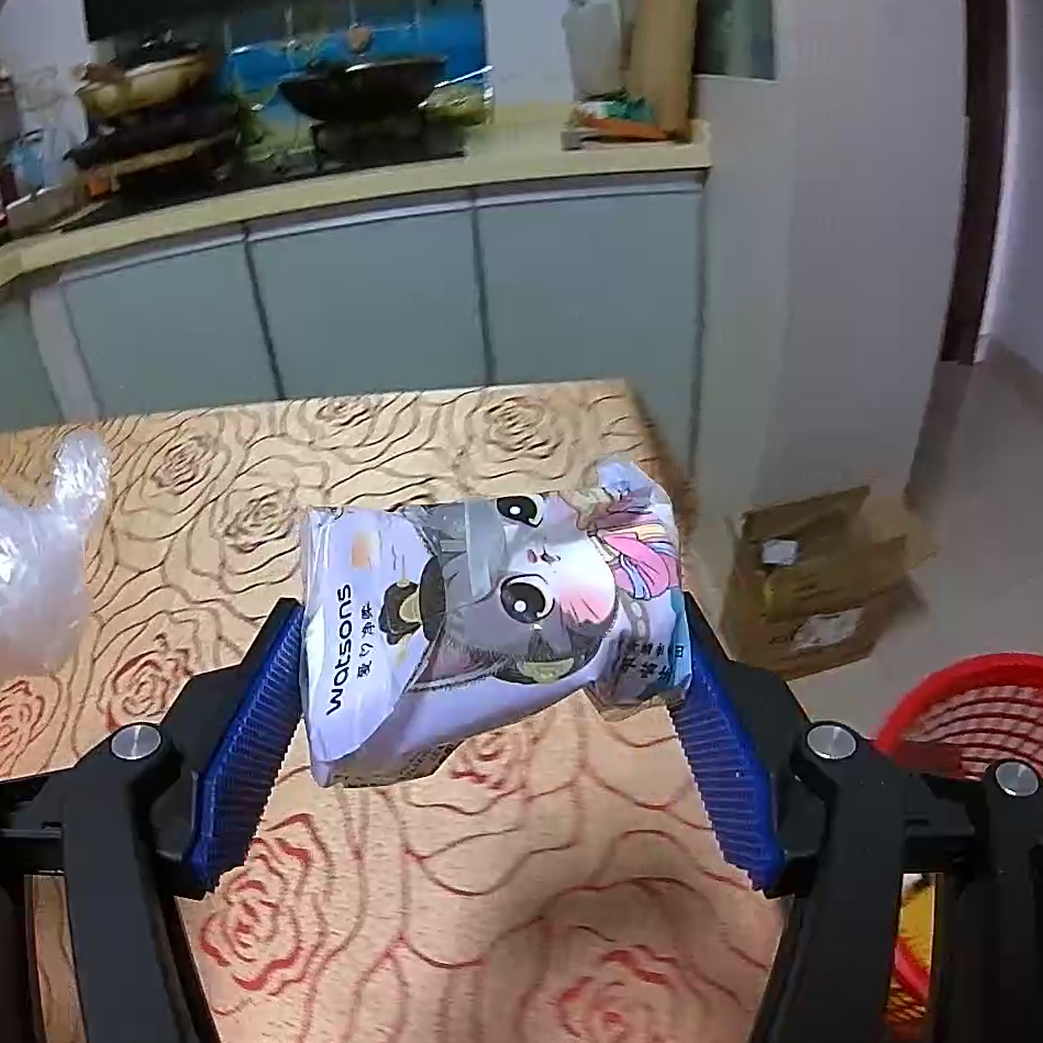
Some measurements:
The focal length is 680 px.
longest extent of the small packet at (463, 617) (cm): 6
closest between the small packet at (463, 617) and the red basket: small packet
